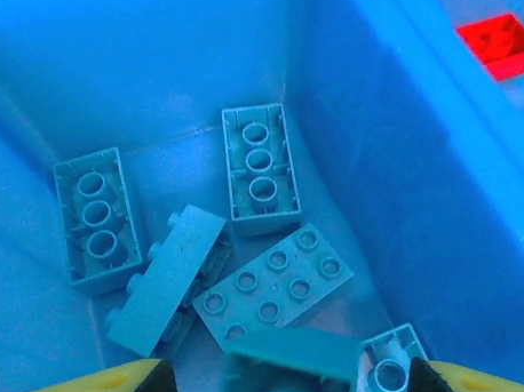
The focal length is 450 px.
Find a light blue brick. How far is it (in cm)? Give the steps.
Pixel: (188, 263)
Opposite edges: (132, 351), (209, 214)
Size in the image = sqrt((209 - 132)^2 + (351 - 214)^2) = 157 px
Physical size: about 6.2 cm
Distance = focal length * physical size / size in the image = 450 * 6.2 / 157 = 17.8 cm
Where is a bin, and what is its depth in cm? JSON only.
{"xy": [65, 54], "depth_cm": 17.5}
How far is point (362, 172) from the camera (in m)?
0.182
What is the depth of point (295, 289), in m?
0.187
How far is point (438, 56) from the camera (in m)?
0.127
